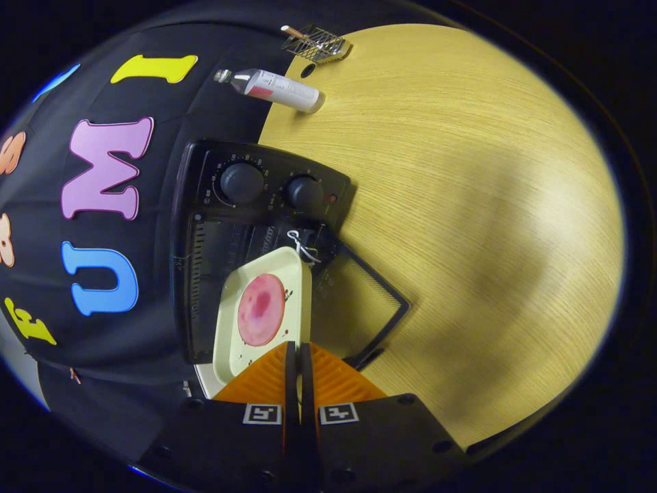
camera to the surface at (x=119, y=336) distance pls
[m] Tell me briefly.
Somewhere near 0.528 meters.
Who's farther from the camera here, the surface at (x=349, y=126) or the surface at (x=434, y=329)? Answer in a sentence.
It would be the surface at (x=349, y=126).
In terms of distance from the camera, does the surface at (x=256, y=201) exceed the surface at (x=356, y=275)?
no
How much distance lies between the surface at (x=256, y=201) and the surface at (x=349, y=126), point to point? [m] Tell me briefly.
Somewhere around 0.214 meters.
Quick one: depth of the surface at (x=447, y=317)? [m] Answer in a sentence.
It's about 0.183 meters away.
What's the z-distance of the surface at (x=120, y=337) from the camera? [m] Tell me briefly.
0.531 meters.
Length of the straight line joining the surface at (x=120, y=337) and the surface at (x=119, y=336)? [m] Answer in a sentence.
I'd say 0.009 meters.
